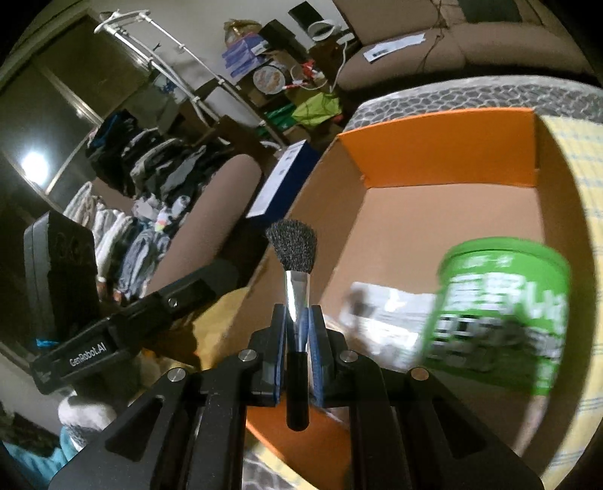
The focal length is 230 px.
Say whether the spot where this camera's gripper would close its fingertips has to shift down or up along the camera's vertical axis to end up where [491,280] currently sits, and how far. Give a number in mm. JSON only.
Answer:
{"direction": "up", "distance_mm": 23}

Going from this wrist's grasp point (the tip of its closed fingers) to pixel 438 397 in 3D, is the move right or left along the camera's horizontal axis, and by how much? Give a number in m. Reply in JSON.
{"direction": "right", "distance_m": 0.043}

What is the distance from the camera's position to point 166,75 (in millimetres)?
681

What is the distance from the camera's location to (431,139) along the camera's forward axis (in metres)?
0.19

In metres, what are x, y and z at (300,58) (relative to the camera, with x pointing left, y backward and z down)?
(-0.034, -1.271, -1.412)

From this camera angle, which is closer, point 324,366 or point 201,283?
point 324,366

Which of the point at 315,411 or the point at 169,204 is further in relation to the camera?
the point at 169,204

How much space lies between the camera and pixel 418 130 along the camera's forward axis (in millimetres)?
187

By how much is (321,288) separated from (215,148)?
833 millimetres

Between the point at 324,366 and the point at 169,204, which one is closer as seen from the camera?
the point at 324,366

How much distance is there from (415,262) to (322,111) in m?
1.17

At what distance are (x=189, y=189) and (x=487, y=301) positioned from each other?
0.90 m

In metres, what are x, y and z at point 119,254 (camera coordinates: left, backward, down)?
(0.603, -0.623, 0.013)

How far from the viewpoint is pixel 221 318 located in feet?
2.07

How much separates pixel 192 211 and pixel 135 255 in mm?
259

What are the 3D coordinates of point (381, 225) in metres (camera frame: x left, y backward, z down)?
(-0.100, -0.258, -0.029)

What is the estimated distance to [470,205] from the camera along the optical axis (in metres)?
0.19

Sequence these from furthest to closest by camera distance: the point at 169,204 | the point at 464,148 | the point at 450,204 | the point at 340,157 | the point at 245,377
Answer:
1. the point at 169,204
2. the point at 340,157
3. the point at 450,204
4. the point at 464,148
5. the point at 245,377

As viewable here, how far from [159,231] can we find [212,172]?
31.1cm

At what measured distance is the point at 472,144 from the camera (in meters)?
0.16

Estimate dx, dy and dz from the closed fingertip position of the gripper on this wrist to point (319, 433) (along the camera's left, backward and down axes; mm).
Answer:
(-16, -4, 101)

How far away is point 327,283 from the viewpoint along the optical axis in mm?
261

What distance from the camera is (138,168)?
0.73 metres

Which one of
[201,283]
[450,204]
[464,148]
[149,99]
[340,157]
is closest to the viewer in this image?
[201,283]

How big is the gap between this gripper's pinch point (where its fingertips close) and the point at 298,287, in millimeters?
16

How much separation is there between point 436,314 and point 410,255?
12.3 centimetres

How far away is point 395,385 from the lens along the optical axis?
2.45 inches
